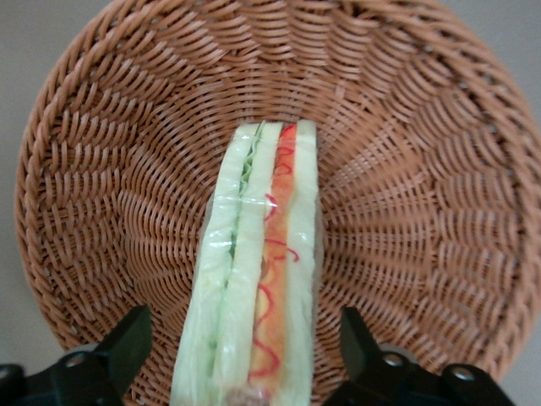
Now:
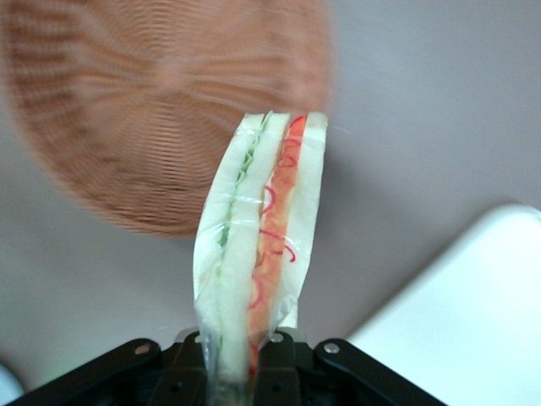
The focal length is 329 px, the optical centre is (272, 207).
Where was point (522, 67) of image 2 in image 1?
out of view
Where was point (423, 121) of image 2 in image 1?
out of view
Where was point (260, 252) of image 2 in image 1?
moved
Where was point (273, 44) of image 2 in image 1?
[424, 242]
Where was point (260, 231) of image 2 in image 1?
moved
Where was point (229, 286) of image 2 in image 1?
moved
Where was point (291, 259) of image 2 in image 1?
moved
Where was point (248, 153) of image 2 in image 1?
moved
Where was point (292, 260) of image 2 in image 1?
moved
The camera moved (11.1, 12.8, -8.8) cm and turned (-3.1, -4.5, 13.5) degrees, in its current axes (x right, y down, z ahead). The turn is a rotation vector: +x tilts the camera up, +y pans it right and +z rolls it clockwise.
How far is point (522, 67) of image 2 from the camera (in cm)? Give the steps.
In image 1: out of view, so can't triangulate
Estimated depth: about 26.8 cm
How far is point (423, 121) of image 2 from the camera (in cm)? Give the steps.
In image 1: out of view, so can't triangulate
Estimated depth: about 29.3 cm
